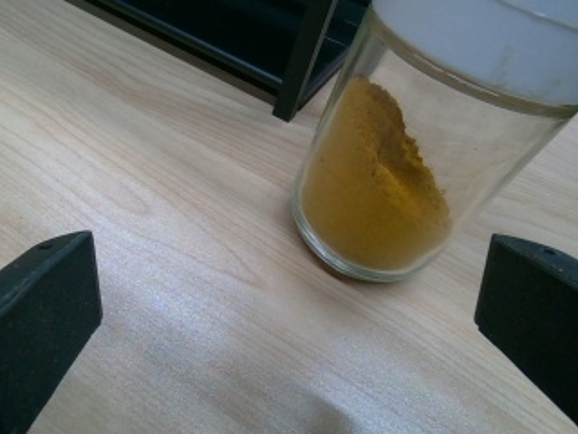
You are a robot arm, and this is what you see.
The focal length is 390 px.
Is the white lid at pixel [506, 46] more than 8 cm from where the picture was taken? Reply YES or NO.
NO
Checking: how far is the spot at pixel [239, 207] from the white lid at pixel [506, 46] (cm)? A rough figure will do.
Roughly 8 cm in a straight line.
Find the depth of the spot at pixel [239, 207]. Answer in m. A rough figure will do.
The camera is 0.12 m from the spot at pixel [239, 207].
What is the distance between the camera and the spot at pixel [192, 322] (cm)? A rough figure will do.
It's roughly 9 cm from the lens.
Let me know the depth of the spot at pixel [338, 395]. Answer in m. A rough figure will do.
That's 0.09 m.
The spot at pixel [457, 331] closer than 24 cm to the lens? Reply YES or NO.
YES
